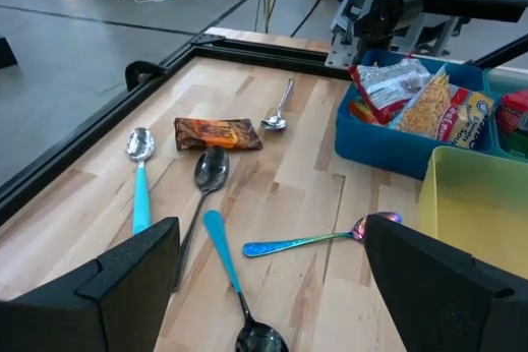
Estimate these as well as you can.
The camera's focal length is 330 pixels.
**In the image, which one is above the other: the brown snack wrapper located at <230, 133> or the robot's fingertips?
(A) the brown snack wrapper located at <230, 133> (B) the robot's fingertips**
A

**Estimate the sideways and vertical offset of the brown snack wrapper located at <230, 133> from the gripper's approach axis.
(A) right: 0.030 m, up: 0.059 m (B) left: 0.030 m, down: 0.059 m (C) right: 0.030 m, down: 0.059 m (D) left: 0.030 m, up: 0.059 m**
B

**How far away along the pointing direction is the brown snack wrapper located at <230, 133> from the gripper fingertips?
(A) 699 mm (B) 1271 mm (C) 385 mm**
C

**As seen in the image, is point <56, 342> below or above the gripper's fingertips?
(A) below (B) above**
A

